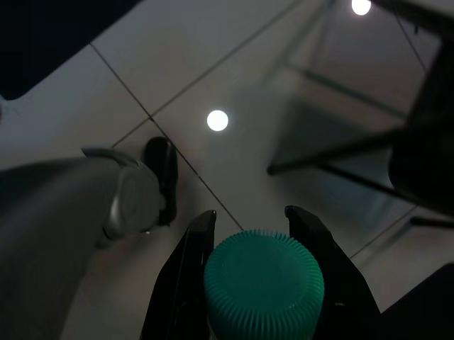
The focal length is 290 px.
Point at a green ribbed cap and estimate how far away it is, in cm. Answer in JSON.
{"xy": [264, 282], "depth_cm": 6.5}
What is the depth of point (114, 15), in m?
0.595
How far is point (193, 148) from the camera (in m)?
0.646
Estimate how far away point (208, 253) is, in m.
0.082
